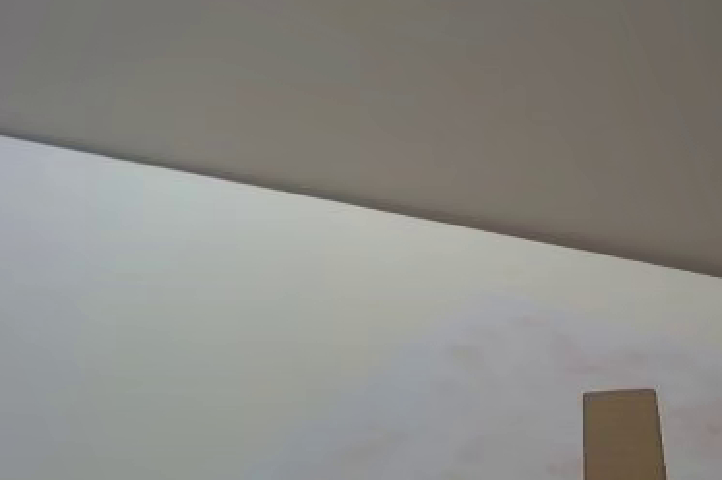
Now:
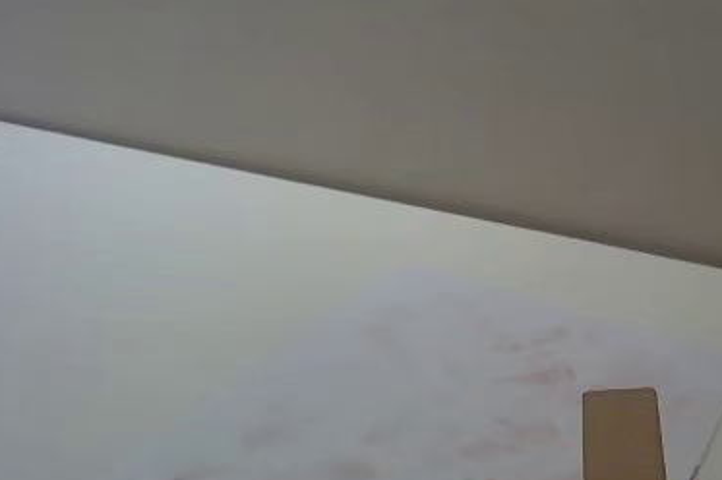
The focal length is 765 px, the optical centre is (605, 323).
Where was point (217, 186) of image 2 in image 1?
[304, 217]
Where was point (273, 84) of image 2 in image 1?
[360, 117]
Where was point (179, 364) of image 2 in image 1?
[275, 385]
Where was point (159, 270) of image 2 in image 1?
[253, 295]
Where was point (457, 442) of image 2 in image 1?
[550, 463]
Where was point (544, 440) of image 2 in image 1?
hidden
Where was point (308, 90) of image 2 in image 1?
[394, 122]
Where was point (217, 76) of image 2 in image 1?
[307, 111]
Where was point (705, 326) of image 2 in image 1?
out of view
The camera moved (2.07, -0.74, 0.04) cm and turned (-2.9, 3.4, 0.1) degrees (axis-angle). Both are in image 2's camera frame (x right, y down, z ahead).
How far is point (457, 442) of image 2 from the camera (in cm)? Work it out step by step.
Same point in image 1: (550, 463)
Lens distortion: small
Without the rotation = (550, 463) rotated by (2.9, -3.4, -0.1) degrees = (505, 424)
Parallax in x = 505 - 457 = 48 px
Pixels from centre = 505 - 605 = -100 px
Depth = (focal length × move right - pixels from centre × move ahead) / parallax = (765 × 2.07 - (-100) × 0.04) / 48 = (1583.55 - (-4)) / 48 = 1587.55 / 48 = 33.1 cm
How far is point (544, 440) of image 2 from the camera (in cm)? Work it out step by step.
Same point in image 1: hidden, so can't triangulate
Depth by eye ≈ 33.0 cm
